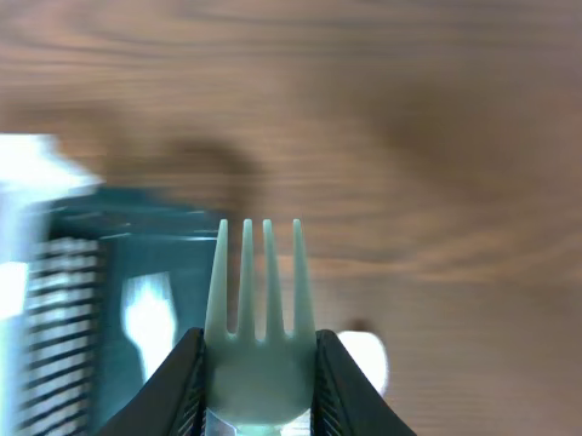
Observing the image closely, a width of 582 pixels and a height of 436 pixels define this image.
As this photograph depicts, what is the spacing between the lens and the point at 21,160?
0.850 ft

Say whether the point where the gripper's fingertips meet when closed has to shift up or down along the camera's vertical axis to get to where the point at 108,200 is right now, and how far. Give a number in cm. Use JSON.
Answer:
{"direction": "up", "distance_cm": 4.6}

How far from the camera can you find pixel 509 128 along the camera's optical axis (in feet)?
1.07

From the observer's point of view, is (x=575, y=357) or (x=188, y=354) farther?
(x=575, y=357)

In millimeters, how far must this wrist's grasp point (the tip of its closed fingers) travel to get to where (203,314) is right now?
228

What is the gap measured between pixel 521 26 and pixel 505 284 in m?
0.21

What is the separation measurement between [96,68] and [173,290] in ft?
0.71

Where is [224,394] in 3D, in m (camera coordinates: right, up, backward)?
(-0.014, -0.038, -0.083)

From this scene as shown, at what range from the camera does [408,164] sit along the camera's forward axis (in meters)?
0.33

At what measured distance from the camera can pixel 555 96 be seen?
12.88 inches

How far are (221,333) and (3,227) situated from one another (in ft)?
1.15

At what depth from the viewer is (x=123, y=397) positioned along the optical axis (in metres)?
0.30

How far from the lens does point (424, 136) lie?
1.075ft

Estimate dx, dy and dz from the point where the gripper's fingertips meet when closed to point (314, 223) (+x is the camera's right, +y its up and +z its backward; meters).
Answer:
(0.027, 0.030, -0.228)

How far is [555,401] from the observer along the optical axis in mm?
299

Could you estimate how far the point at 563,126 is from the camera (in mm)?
324

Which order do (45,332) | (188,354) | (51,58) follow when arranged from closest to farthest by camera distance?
1. (188,354)
2. (45,332)
3. (51,58)

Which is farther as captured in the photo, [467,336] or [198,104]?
[198,104]

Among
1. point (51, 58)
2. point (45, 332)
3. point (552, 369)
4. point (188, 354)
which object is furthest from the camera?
point (51, 58)

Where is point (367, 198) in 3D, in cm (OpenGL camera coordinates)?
(6.1, 1.6, -32.3)

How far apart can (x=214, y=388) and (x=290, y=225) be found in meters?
0.24

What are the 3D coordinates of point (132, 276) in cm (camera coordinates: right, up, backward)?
(-13.1, -4.9, -31.5)

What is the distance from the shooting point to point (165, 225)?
0.29 metres

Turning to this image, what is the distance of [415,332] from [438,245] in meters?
0.07

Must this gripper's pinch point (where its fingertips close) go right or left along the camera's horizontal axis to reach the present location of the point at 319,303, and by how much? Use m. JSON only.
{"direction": "right", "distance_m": 0.030}

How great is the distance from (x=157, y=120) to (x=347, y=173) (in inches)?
6.78
